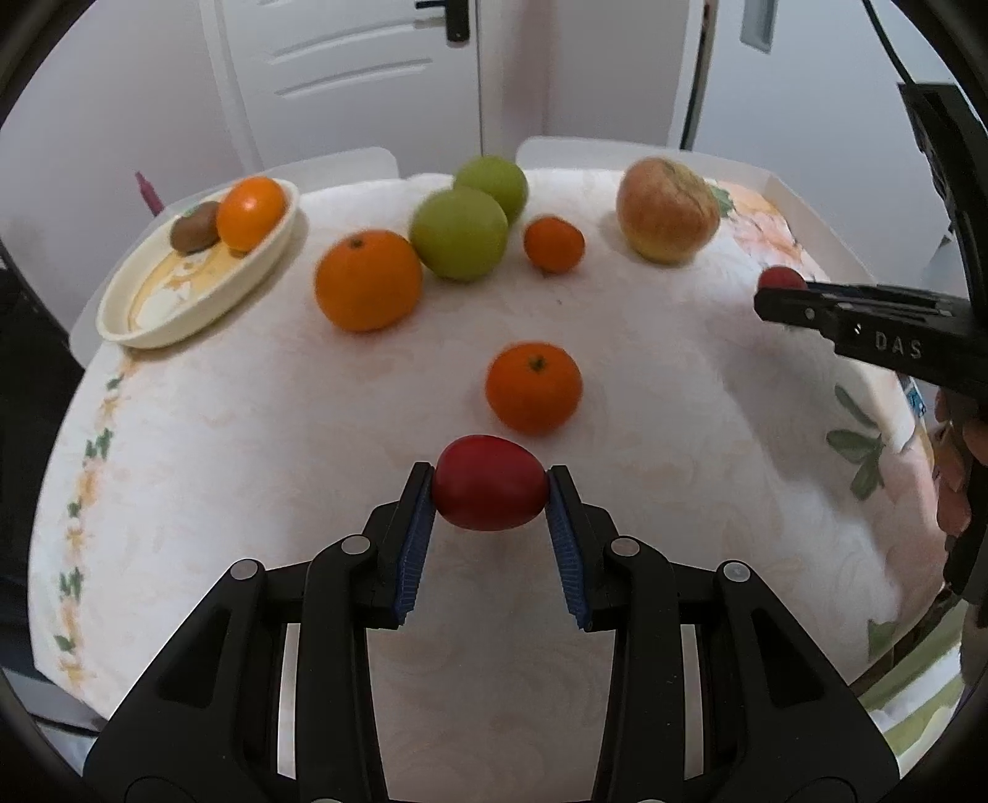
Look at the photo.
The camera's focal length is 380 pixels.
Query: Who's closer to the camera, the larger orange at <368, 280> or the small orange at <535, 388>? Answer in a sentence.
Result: From the camera's viewpoint, the closer of the larger orange at <368, 280> and the small orange at <535, 388> is the small orange.
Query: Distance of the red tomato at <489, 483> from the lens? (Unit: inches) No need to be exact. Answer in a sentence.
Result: The distance from the camera to the red tomato at <489, 483> is 4in.
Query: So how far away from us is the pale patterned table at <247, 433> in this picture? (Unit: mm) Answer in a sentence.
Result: In this image, the depth of the pale patterned table at <247, 433> is roughly 154mm.
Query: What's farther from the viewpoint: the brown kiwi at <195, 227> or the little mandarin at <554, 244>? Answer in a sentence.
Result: Of the brown kiwi at <195, 227> and the little mandarin at <554, 244>, the one with the larger depth is the brown kiwi.
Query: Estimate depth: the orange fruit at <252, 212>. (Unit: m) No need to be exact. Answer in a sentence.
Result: From where the picture was taken, the orange fruit at <252, 212> is about 0.21m away.
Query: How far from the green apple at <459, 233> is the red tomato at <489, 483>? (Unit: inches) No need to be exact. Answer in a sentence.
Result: In the real scene, the red tomato at <489, 483> and the green apple at <459, 233> are separated by 5in, point to point.
